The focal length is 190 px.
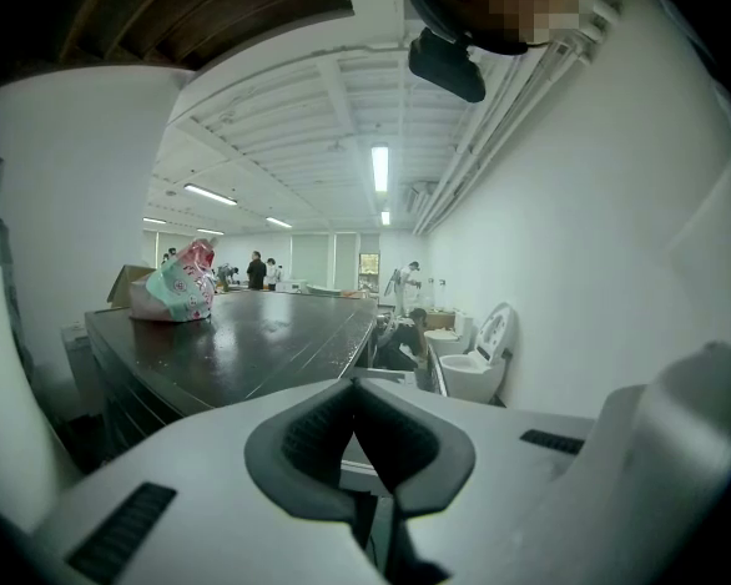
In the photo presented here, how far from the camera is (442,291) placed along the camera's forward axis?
419.8cm

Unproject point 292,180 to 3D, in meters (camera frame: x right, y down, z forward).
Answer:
(-1.366, -2.148, 3.096)

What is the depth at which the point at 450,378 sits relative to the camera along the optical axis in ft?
5.649

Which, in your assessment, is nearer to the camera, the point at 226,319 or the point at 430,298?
the point at 226,319

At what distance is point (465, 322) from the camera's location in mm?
2404

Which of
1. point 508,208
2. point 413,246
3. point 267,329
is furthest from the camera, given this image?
point 413,246

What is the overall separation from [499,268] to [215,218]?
6015mm

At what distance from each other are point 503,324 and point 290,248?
4.590m

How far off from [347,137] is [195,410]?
2.374m

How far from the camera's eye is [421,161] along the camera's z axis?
2490mm

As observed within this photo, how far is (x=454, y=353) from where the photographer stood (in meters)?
2.465

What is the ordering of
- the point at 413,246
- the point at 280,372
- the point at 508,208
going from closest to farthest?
1. the point at 280,372
2. the point at 508,208
3. the point at 413,246

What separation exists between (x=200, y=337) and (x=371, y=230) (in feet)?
16.215

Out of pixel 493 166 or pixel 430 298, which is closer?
pixel 493 166

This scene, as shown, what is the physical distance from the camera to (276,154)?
2207 mm

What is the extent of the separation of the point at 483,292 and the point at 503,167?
1533 millimetres

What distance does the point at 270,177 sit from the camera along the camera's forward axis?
112.55 inches

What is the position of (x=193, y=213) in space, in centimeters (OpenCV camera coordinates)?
(-439.0, -201.9, 351.6)

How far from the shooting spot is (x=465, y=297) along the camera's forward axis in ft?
9.421

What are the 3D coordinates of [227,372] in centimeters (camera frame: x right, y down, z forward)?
(-13.2, 7.9, 14.8)

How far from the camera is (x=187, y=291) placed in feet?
0.836

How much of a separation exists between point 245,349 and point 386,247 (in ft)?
16.066

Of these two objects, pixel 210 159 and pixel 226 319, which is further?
pixel 210 159
